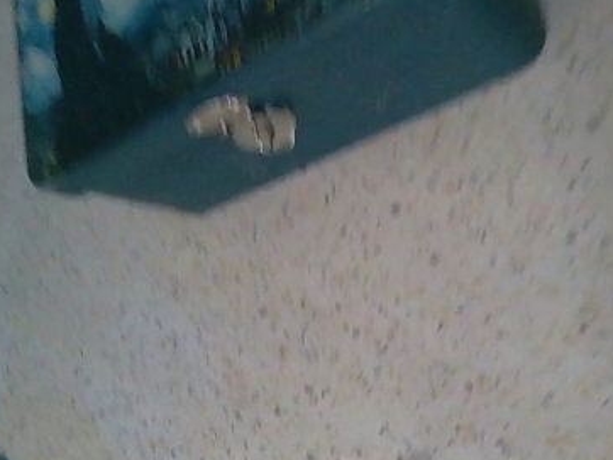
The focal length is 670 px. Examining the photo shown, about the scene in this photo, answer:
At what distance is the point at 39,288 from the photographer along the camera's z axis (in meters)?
0.370

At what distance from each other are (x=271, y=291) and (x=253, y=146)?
65 mm

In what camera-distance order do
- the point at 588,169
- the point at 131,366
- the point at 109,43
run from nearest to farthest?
the point at 588,169, the point at 109,43, the point at 131,366

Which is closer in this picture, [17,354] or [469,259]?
[469,259]

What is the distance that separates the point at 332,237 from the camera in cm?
25.1

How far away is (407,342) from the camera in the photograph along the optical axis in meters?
0.225

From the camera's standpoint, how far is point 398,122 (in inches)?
9.31

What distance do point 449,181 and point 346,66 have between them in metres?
0.057

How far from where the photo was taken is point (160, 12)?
0.211 meters

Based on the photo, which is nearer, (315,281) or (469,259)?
(469,259)

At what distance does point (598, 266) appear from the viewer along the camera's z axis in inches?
7.46

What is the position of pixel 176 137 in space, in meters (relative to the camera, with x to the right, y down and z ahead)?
(-0.041, -0.029, 0.216)

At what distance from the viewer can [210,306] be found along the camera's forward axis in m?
0.286

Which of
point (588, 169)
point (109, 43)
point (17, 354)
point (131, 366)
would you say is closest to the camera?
point (588, 169)

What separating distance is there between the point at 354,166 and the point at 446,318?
6.8cm

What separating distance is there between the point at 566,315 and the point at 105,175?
6.21 inches

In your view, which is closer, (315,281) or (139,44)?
(139,44)

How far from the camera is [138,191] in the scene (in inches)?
10.01

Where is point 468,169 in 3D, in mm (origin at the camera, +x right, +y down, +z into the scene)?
(54, -20, 221)

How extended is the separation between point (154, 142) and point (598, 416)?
0.521ft

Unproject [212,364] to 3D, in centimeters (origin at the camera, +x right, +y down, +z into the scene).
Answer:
(-4.0, 5.7, 28.0)

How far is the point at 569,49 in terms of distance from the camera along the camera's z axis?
0.674 feet

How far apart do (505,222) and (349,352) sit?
7.3 cm
